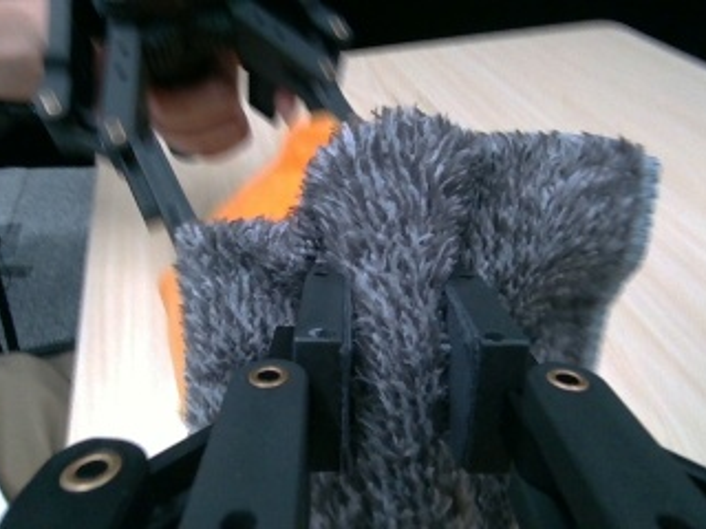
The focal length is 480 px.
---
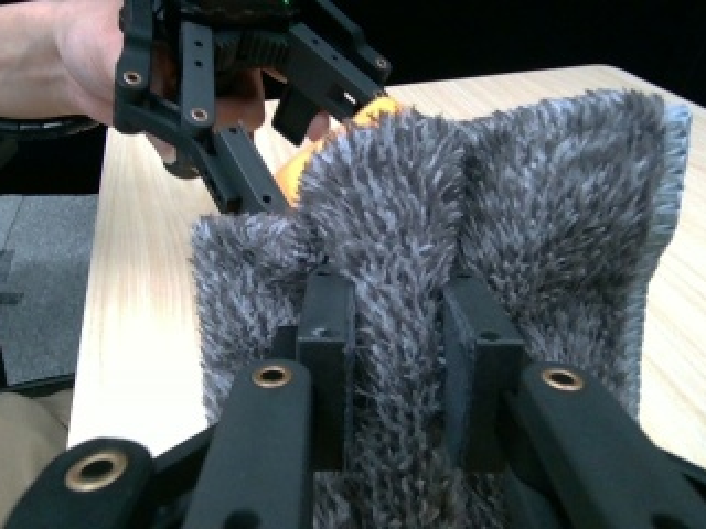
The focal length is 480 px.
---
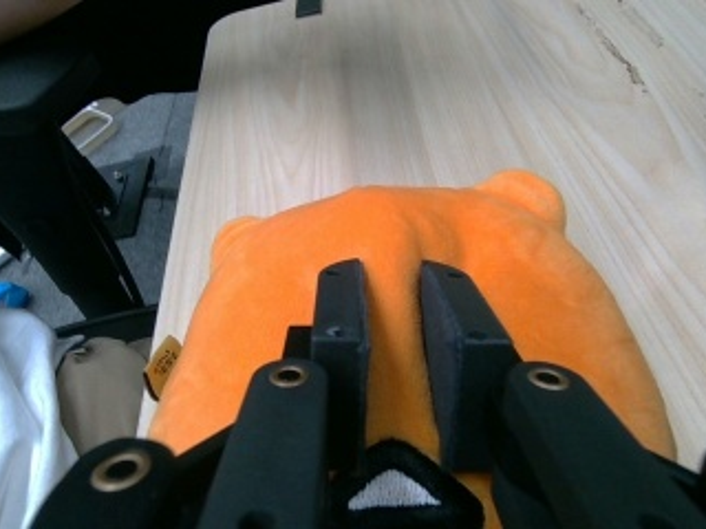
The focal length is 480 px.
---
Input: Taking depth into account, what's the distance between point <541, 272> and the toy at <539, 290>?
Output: 7 millimeters
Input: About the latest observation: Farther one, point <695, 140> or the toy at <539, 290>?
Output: point <695, 140>
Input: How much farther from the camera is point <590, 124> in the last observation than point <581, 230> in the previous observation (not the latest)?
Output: 155 millimeters
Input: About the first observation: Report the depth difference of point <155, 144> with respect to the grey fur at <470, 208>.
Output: 55 millimeters
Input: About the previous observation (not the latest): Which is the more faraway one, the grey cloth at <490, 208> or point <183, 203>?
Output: point <183, 203>
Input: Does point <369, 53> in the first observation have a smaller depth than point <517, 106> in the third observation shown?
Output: no
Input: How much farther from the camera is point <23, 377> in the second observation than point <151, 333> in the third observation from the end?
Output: 777 millimeters
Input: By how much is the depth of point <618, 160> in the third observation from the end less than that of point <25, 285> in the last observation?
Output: 1089 millimeters
